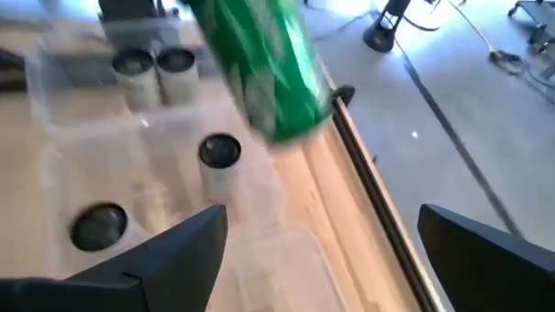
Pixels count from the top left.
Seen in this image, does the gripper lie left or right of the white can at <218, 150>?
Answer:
right
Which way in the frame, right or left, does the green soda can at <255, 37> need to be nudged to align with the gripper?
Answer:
right
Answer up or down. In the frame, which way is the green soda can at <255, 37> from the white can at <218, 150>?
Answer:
up
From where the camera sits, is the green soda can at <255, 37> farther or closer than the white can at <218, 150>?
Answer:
closer
